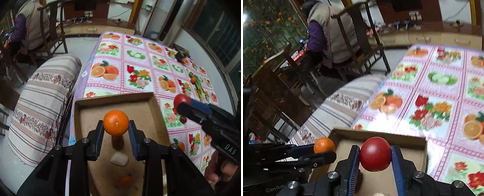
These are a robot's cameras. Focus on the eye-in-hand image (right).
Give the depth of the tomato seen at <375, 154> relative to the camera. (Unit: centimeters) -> Estimated at 10.7 centimeters.
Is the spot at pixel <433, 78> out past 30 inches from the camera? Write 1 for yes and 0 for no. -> 0
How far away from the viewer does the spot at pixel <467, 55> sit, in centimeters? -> Depth: 34.7 centimeters.
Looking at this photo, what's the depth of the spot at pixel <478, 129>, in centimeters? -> Somewhere near 19.9 centimeters.
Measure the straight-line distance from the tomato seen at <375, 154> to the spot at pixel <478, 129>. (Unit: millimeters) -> The distance is about 243 millimeters.
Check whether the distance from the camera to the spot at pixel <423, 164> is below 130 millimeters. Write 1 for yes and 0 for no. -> 0
